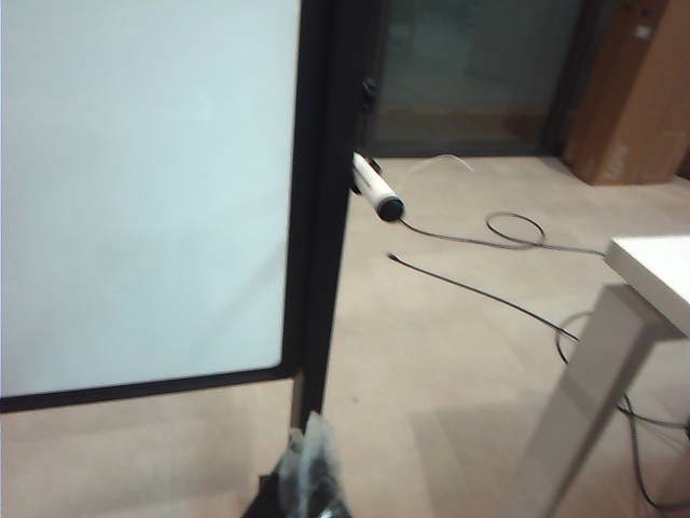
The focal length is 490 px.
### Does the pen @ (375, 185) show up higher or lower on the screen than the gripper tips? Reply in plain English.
In the shot, the pen @ (375, 185) appears higher than the gripper tips.

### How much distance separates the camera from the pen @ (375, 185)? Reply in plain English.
Somewhere near 28.2 centimeters.

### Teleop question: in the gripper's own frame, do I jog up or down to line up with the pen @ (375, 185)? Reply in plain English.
Shift down.

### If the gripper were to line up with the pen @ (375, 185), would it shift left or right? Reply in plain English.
Going by the photo, right.

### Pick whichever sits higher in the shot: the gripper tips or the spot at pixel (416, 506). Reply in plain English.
The gripper tips are higher in the shot.

